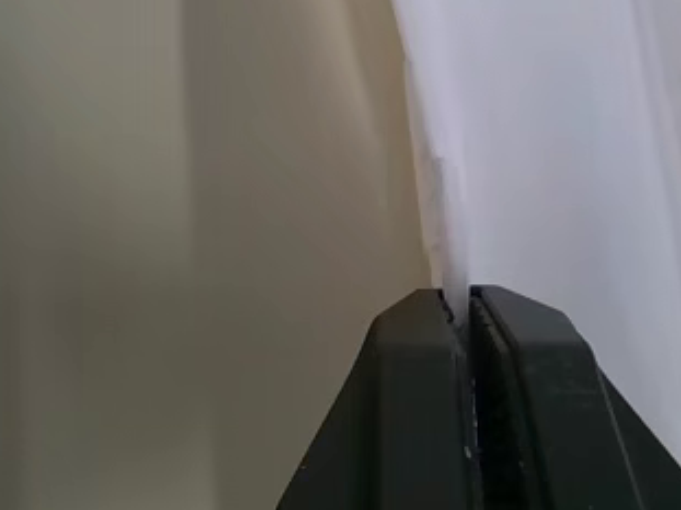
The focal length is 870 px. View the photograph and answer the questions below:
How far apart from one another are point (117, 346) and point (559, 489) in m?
0.061

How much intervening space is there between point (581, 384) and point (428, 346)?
0.014 metres

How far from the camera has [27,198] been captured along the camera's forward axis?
104 mm

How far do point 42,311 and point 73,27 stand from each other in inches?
1.46

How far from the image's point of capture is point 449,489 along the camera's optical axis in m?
0.065

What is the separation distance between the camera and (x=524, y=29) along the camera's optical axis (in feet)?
0.447

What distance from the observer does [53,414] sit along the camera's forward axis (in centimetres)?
10.1

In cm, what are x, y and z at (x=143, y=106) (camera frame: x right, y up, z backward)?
(-2.6, 2.0, -11.4)

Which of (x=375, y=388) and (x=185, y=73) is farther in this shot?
(x=185, y=73)

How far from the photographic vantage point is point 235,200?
11.7 cm

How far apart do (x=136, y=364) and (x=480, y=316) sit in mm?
44

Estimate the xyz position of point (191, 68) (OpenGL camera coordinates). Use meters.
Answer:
(-0.020, 0.025, -0.118)

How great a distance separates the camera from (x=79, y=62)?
111mm

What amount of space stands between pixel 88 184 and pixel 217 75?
0.024 m

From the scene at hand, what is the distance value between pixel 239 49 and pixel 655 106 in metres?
0.073

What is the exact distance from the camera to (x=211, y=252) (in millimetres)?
114

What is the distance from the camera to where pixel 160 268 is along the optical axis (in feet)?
0.363

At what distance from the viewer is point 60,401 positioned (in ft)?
0.333

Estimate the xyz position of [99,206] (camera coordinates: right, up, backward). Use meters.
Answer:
(-0.030, 0.006, -0.108)
